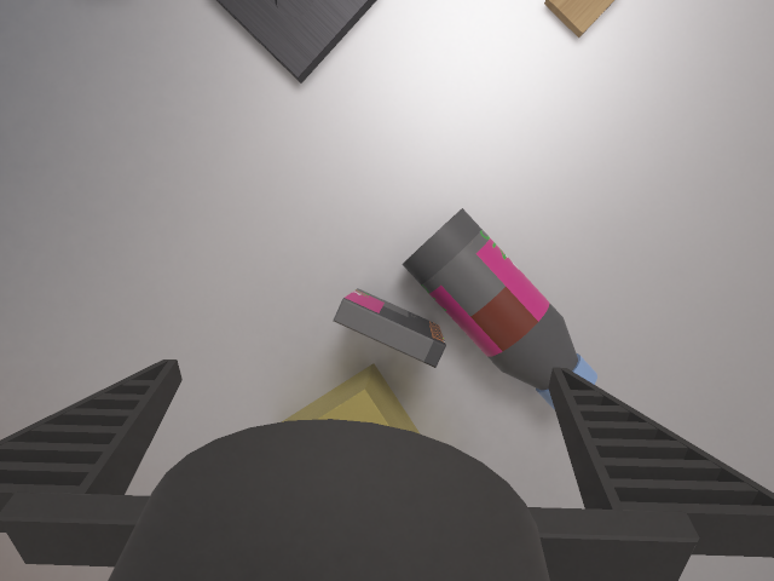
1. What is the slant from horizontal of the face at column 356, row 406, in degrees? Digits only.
1
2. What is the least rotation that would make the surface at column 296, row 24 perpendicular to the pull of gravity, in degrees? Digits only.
0
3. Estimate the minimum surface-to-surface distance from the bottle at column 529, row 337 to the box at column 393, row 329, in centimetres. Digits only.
0.9
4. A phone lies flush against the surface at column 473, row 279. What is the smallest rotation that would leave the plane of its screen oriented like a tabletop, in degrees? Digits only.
0
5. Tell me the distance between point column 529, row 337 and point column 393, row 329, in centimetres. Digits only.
7.1
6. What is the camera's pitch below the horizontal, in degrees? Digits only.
85
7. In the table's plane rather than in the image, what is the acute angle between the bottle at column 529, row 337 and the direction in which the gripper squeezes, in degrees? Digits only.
46
